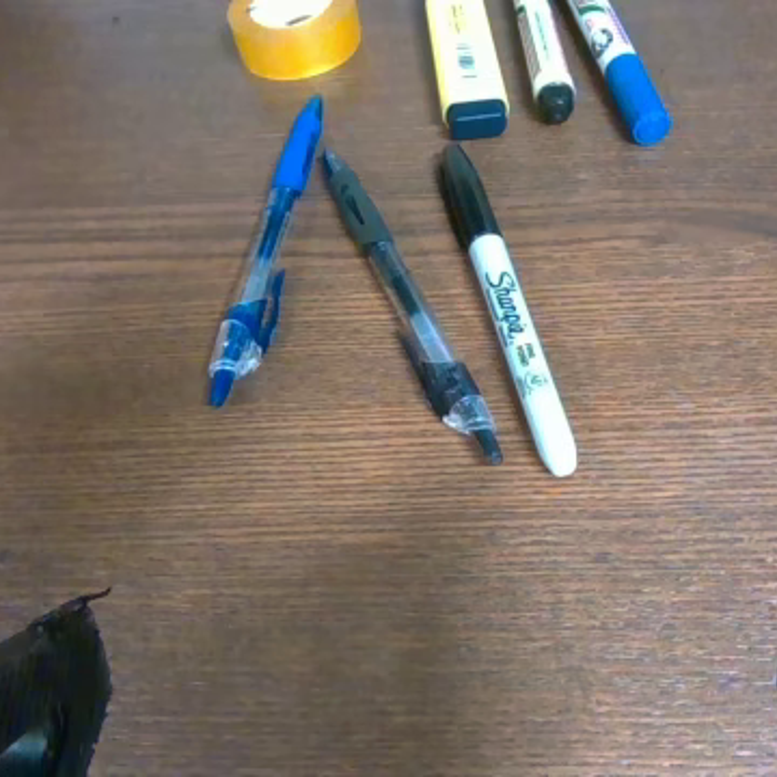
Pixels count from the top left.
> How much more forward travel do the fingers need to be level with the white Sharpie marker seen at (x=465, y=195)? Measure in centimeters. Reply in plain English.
About 18.0 cm.
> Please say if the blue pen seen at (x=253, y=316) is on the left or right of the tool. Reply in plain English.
I'd say left.
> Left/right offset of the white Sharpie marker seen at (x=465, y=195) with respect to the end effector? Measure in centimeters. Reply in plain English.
0.4 cm right.
